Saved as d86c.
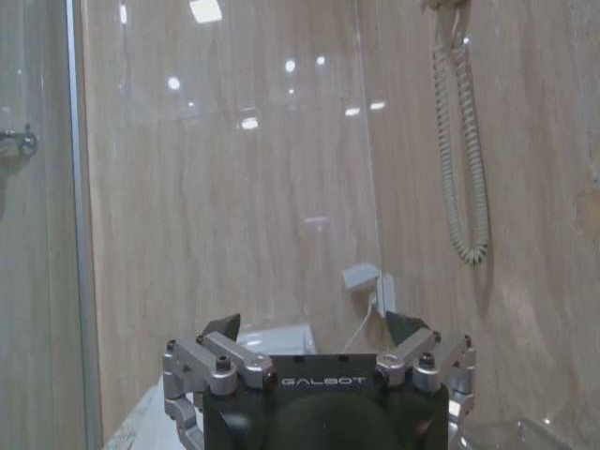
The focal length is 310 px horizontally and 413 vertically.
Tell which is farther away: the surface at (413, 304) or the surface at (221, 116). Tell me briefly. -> The surface at (221, 116), by depth.
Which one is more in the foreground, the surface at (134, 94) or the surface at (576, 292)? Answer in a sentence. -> The surface at (576, 292) is in front.
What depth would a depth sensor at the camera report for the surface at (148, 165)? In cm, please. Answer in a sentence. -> The depth is 109.7 centimetres.
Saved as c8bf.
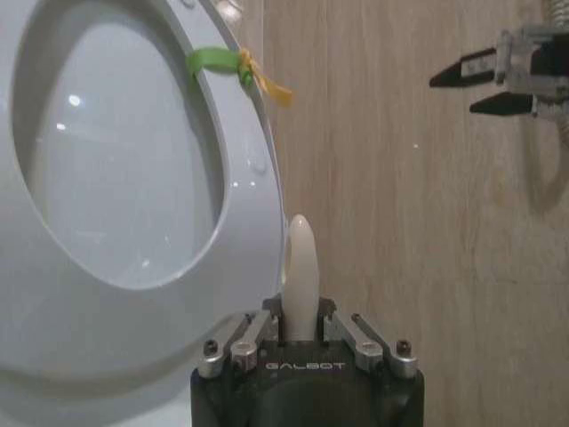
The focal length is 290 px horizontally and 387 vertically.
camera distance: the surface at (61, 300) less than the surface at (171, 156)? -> yep
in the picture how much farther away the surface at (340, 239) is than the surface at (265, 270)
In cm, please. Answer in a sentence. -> It's 33.3 centimetres deeper.
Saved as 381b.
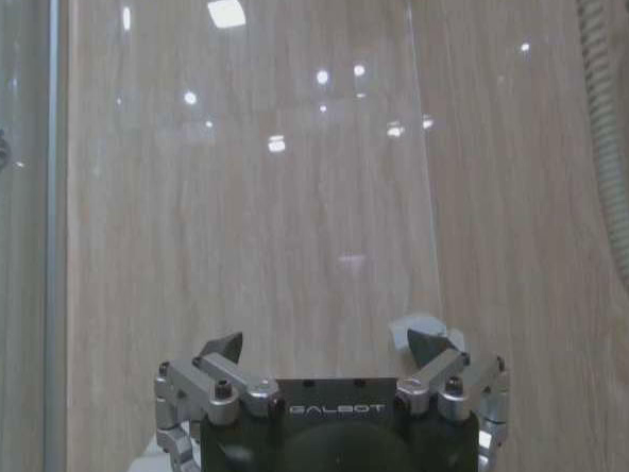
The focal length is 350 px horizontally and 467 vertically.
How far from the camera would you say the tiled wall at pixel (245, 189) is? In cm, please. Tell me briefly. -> 96.3 centimetres.
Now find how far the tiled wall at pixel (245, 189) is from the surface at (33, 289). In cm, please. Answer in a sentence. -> I get 59.7 centimetres.
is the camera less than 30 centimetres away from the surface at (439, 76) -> nope
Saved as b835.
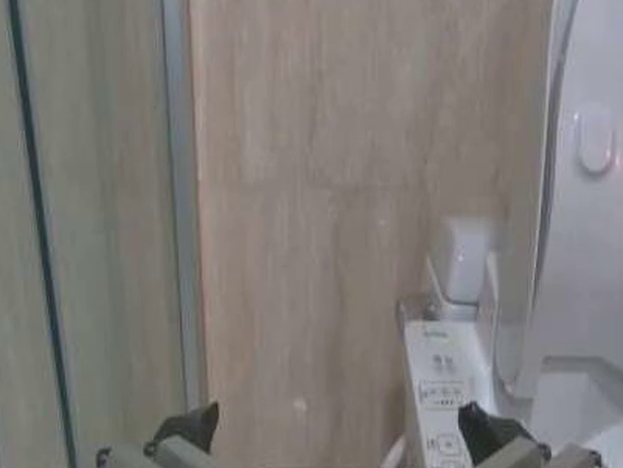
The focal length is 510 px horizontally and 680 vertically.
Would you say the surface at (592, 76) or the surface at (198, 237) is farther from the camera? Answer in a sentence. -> It's the surface at (198, 237).
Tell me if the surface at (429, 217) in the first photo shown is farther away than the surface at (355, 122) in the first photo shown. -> nope
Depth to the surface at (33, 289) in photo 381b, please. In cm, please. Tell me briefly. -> Close to 91.0 centimetres.
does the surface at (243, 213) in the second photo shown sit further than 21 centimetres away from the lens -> yep
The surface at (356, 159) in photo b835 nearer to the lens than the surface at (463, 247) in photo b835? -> nope
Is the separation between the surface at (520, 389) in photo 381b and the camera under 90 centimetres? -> yep
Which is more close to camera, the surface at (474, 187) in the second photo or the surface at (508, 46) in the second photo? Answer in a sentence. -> The surface at (508, 46) in the second photo is the nearer one.
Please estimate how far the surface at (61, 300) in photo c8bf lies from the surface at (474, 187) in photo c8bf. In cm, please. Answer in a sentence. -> It's about 58.2 centimetres.
